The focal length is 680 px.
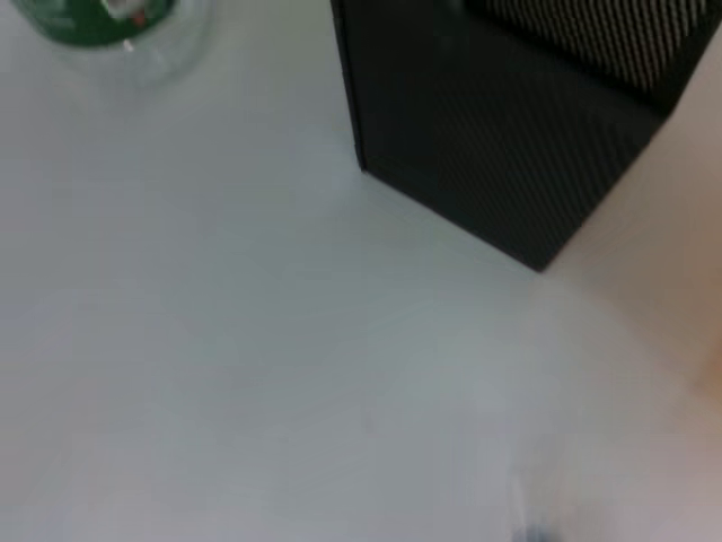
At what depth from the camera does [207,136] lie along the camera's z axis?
241 millimetres

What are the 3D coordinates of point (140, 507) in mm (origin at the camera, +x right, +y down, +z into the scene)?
(-70, 73, 213)

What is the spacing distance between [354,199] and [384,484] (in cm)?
9.4

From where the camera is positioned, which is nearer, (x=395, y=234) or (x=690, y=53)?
(x=690, y=53)

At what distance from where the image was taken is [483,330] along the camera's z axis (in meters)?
0.221

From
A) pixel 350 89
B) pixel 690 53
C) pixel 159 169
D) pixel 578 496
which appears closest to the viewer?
pixel 690 53

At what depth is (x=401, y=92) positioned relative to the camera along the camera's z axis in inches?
6.48

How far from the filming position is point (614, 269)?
223 millimetres

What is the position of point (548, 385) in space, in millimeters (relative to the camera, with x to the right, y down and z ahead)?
(57, 36, 216)

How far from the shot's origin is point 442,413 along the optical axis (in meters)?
0.215

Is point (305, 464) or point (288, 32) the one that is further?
point (288, 32)

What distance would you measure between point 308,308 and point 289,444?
43 millimetres

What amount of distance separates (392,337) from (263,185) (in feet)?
0.225

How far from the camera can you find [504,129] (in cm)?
15.2

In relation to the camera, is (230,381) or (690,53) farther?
(230,381)

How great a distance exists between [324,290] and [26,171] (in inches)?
4.48

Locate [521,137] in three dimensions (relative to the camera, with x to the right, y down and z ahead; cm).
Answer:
(3.4, -3.0, 15.1)

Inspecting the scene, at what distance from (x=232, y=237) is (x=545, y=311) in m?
0.107

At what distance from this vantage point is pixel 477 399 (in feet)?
0.707

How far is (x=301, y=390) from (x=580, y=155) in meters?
0.117

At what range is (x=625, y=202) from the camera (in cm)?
22.8

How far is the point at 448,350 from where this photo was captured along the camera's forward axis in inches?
8.65

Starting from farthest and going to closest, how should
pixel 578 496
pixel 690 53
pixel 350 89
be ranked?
pixel 578 496 > pixel 350 89 > pixel 690 53
